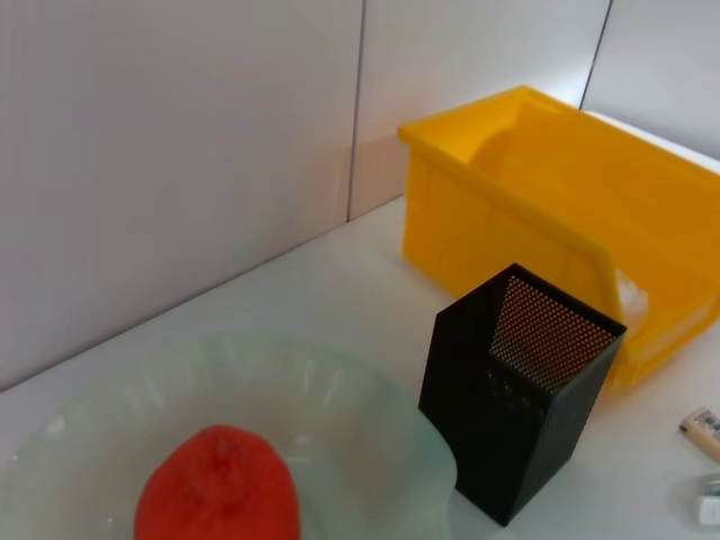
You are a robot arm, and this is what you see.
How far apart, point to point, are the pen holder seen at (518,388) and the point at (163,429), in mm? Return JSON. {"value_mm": 197}
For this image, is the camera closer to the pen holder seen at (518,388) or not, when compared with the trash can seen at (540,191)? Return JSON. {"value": true}
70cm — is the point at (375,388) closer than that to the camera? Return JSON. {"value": true}
